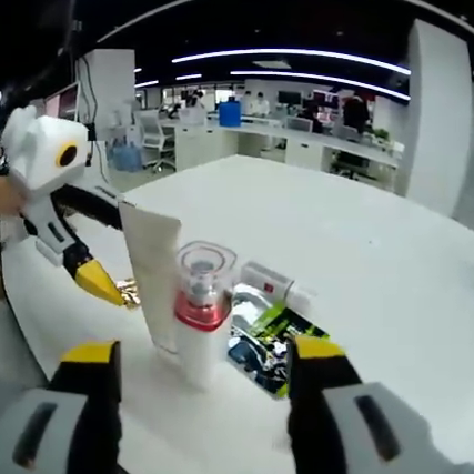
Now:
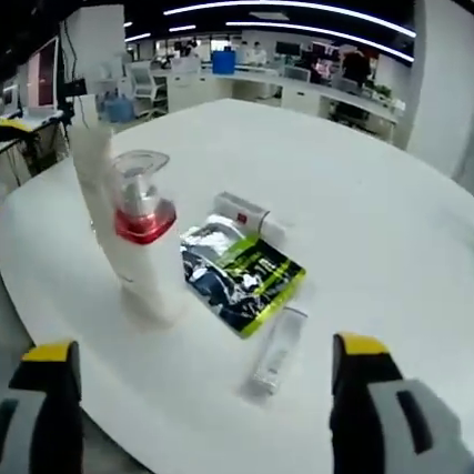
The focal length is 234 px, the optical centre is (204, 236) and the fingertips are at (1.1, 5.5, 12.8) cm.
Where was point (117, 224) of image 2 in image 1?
[176, 309]
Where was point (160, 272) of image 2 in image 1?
[213, 351]
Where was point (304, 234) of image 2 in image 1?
[326, 301]
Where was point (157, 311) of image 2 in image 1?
[198, 381]
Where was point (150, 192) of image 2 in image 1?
[215, 286]
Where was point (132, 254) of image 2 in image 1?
[188, 336]
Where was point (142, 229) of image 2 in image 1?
[205, 319]
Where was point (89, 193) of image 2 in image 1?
[142, 273]
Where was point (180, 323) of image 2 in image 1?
[217, 389]
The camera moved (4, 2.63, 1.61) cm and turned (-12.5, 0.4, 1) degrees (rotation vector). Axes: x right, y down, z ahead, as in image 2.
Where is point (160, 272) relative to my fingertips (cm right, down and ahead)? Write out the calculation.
Same point in image 1: (213, 351)
Lens distortion: large, but it mostly cancels out here
With the camera's turn undone = (213, 351) rotated by (12.5, -0.4, -1) degrees = (212, 293)
Parallax in x = 212 - 160 = 52 px
Pixels from centre = 212 - 204 = 8 px
Depth = (focal length * move right - pixels from centre * move ahead) / parallax = (234 * 4 - 8 * 1.61) / 52 = (936 - 12.88) / 52 = 923.12 / 52 = 17.8 cm
Right of the camera ~ -3.5 cm
Down from the camera ~ 2.8 cm
From the fingertips = (right, down, depth) - fingertips = (-3.5, 2.8, 17.8) - (1.1, 5.5, 12.8) = (-4.6, -2.7, 5.0) cm
Is that point where the fingertips would close? no
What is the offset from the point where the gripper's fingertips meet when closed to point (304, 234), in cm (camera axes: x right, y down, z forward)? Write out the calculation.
Same point in image 1: (326, 301)
Lens distortion: too large to triangulate
Depth ~ 31.7 cm
Right of the camera ~ 14.5 cm
Down from the camera ~ -0.2 cm
From the fingertips = (right, down, depth) - fingertips = (14.5, -0.2, 31.7) - (1.1, 5.5, 12.8) = (13.4, -5.7, 18.9) cm
Is that point where the fingertips would close? no
